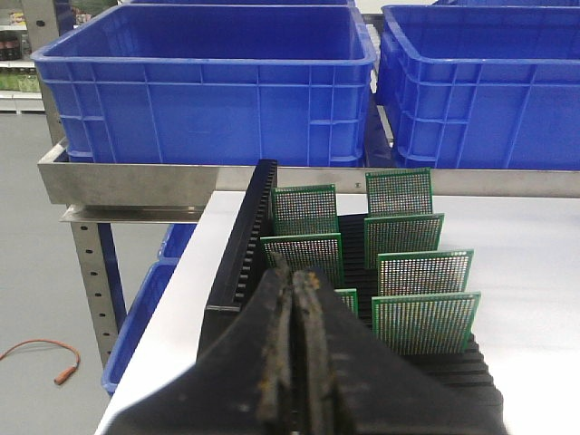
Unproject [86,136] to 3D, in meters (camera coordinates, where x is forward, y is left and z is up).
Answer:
(0.596, 0.272, 0.081)

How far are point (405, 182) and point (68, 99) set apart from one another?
1.414 ft

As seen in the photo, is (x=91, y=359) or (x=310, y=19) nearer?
(x=310, y=19)

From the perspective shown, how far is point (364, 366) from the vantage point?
73mm

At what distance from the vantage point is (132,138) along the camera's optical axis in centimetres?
59.6

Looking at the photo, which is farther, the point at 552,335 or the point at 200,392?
the point at 552,335

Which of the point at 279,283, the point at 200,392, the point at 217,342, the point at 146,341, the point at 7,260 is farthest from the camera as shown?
the point at 7,260

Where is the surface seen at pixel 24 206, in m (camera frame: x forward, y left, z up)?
(2.200, 1.304, -0.043)

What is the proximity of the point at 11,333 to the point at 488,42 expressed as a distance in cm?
154.7

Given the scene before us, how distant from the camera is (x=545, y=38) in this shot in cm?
79.5

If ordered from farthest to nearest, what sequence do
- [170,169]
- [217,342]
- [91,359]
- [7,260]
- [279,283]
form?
[7,260] > [91,359] > [170,169] > [279,283] > [217,342]

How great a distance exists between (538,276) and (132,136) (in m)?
0.505

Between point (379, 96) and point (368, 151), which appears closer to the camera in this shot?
point (368, 151)

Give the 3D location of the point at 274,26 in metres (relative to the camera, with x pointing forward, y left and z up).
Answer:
(0.801, 0.030, 0.306)

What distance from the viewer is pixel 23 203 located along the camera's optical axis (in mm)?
2230

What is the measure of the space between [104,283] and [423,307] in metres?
0.741

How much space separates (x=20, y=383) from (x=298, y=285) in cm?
143.4

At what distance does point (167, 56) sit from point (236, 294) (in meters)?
0.687

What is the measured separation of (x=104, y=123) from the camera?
1.910 ft

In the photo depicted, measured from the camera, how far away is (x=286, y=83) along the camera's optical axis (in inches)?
21.44

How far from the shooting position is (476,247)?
48.8 centimetres

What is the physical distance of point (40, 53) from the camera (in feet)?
1.795

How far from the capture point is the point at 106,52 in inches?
28.59
